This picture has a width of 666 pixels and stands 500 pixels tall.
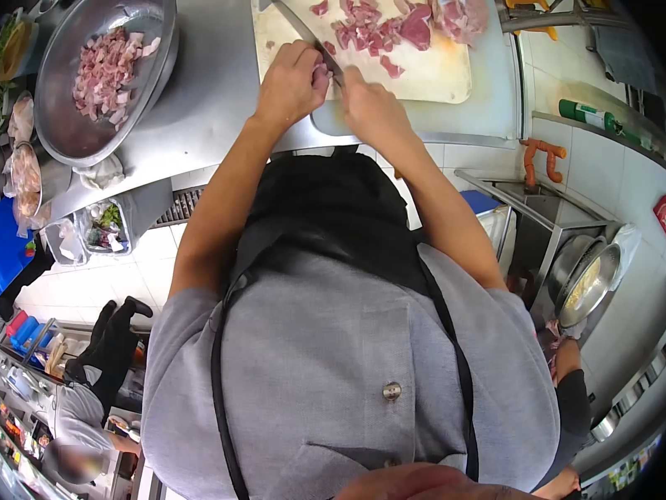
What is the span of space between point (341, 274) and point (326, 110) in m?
0.274

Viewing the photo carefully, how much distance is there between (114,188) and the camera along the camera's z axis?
37.7 cm

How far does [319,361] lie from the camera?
15.9 centimetres

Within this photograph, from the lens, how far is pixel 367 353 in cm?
16.1

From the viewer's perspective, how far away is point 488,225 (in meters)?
1.083

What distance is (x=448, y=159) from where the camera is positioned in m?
1.298

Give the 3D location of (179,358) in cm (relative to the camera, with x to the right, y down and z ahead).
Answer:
(-13.0, 9.3, 17.4)

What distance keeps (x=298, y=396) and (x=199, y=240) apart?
21.3 cm

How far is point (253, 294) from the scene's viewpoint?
210mm

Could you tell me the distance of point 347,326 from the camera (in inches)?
6.91

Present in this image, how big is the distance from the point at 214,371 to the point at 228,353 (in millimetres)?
18

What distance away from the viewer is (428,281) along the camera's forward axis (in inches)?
8.49

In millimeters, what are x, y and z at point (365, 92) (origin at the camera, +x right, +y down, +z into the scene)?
(42, -192, 268)

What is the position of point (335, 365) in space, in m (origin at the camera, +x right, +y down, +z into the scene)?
(0.002, 0.076, 0.158)

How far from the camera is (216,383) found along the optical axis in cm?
15.2

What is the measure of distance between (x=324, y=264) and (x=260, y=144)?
185mm
